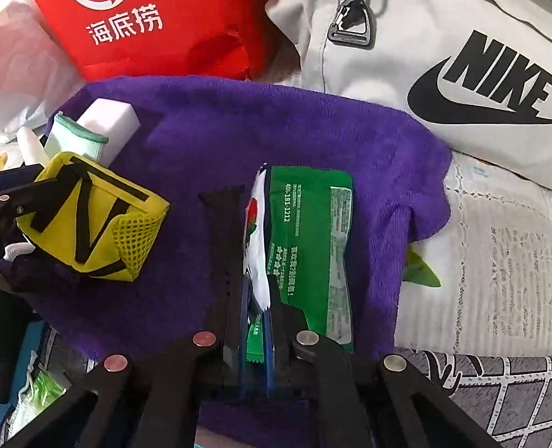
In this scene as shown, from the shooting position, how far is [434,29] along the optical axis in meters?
0.126

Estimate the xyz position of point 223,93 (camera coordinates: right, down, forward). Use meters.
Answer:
(-0.041, -0.104, 0.206)

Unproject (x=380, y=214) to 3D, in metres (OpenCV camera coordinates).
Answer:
(0.059, -0.005, 0.152)

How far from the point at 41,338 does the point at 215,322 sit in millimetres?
182

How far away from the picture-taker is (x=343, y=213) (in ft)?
0.559

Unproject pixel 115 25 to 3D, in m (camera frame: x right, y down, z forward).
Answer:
(-0.145, -0.185, 0.183)

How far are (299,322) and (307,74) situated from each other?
190mm

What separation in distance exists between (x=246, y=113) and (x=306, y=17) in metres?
0.094

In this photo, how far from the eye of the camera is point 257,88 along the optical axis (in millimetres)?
196

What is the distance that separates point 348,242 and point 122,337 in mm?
151

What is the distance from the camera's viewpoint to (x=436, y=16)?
12.0 cm

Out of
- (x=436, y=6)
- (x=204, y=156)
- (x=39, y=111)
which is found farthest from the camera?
(x=39, y=111)

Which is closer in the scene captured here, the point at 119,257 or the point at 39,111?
the point at 119,257

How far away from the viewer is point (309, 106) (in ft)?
0.621

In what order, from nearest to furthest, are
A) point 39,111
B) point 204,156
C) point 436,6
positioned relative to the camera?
point 436,6 < point 204,156 < point 39,111

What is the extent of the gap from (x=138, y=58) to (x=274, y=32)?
141 millimetres

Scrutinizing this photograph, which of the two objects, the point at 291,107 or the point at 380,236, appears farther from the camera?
the point at 291,107

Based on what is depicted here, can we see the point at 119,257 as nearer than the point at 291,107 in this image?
Yes

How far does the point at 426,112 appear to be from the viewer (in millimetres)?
165

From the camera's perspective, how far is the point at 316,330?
13.8cm

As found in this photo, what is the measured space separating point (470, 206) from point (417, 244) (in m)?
0.058

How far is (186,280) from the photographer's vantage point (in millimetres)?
164

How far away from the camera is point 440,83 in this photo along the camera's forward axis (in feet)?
0.480
